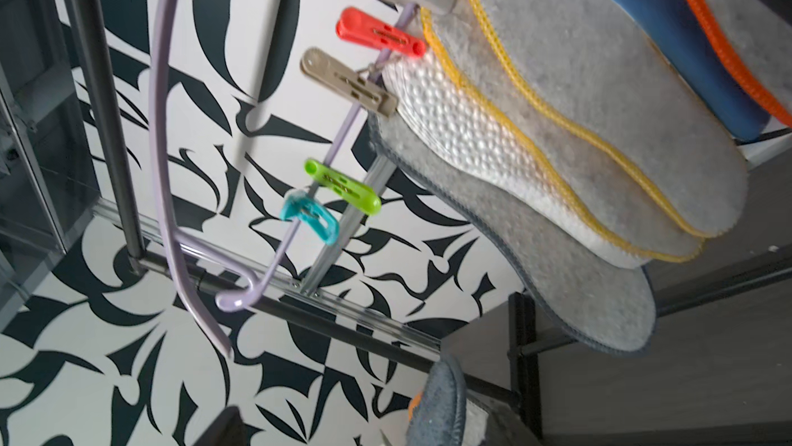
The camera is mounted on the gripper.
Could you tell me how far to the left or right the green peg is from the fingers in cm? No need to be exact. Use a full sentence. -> I need to move sideways to line up with the green peg, and the move is 3 cm to the left.
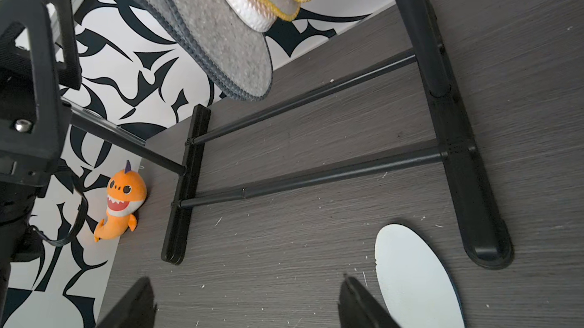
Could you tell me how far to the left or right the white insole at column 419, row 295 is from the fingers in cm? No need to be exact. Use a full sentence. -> I need to move sideways to line up with the white insole at column 419, row 295, and the move is 19 cm to the right.
